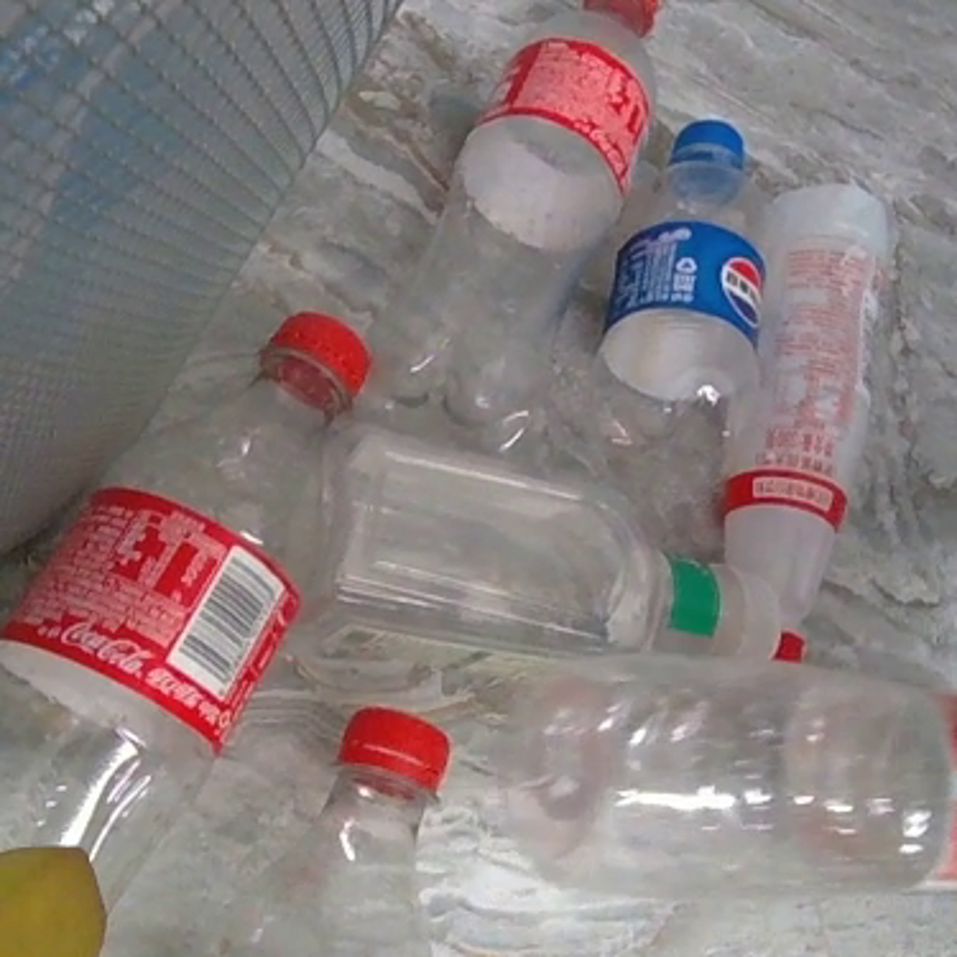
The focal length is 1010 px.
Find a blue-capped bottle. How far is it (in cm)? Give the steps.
Position in the image: (687, 297)
Edges: (617, 256), (765, 266)
Apparent size = sqrt((765 - 617)^2 + (266 - 256)^2) = 148 px
Actual size: about 5.5 cm
Distance = focal length * actual size / apparent size = 1010 * 5.5 / 148 = 37.5 cm
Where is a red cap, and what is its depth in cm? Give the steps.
Position in the image: (386, 738)
Edges: (348, 729), (448, 761)
Apparent size = sqrt((448 - 348)^2 + (761 - 729)^2) = 105 px
Actual size: about 2.9 cm
Distance = focal length * actual size / apparent size = 1010 * 2.9 / 105 = 27.9 cm
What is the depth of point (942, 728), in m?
0.272
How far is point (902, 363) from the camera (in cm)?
48.8
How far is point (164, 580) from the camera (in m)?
0.238
